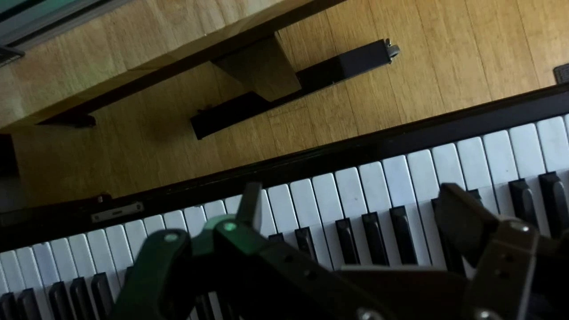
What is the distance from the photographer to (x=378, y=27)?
103.2 cm

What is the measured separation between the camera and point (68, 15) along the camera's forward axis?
1.164 ft

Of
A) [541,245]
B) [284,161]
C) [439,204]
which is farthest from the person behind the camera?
[284,161]

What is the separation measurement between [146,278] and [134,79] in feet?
1.165

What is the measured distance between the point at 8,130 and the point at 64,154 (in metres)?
1.000

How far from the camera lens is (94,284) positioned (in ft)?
1.174

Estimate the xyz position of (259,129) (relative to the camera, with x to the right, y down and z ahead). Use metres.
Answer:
(-0.092, -0.112, 1.121)

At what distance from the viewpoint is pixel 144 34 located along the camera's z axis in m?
0.355

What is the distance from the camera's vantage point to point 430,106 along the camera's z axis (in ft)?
3.368

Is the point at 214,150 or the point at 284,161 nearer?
the point at 284,161

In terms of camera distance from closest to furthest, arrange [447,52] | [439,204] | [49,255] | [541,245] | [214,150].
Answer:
[541,245] → [439,204] → [49,255] → [447,52] → [214,150]

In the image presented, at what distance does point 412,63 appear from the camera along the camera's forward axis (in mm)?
1024

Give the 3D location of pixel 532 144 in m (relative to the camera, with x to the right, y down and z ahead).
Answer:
(0.225, -0.016, 0.299)

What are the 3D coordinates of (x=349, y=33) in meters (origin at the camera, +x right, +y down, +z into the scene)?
(0.202, -0.411, 1.046)

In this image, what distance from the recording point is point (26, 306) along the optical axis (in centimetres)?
38.0

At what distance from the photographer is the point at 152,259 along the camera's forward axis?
0.097m

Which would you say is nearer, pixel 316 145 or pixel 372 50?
pixel 372 50

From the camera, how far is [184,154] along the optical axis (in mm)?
1170

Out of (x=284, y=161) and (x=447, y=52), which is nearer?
(x=284, y=161)

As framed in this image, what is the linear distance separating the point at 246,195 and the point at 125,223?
27.7 cm

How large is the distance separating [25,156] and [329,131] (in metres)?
1.185

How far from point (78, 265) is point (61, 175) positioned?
1.085 m

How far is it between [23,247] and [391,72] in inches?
39.14
